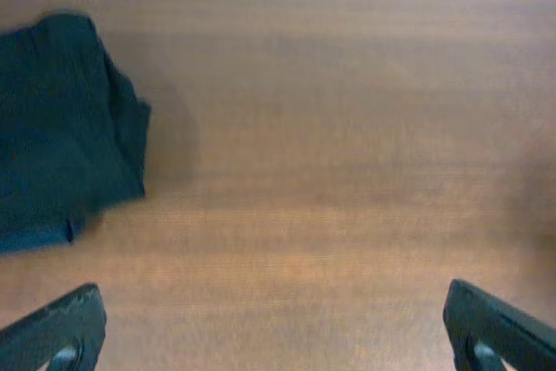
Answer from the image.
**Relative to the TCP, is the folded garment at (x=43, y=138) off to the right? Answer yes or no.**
no

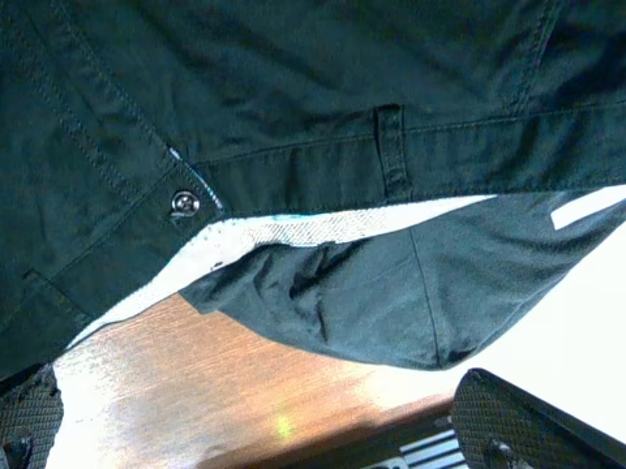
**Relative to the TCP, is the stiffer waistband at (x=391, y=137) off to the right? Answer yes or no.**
yes

